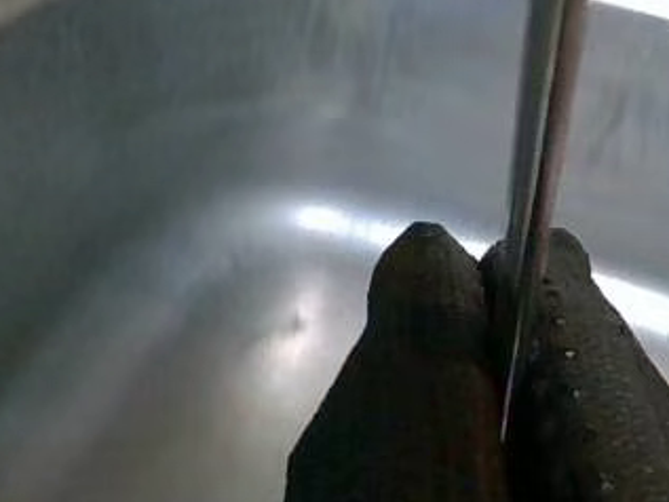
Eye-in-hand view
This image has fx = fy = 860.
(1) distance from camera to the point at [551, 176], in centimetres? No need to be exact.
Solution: Close to 7 cm.
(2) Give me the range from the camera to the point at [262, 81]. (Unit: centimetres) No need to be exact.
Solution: Approximately 43 cm.
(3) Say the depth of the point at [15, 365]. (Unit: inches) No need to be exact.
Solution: Roughly 14 in from the viewpoint.
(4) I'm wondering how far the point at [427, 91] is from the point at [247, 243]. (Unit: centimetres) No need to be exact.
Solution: About 13 cm, straight-line.
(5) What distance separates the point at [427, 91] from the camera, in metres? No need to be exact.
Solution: Depth: 0.43 m.
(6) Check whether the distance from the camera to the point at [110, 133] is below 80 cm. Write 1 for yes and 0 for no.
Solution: 1
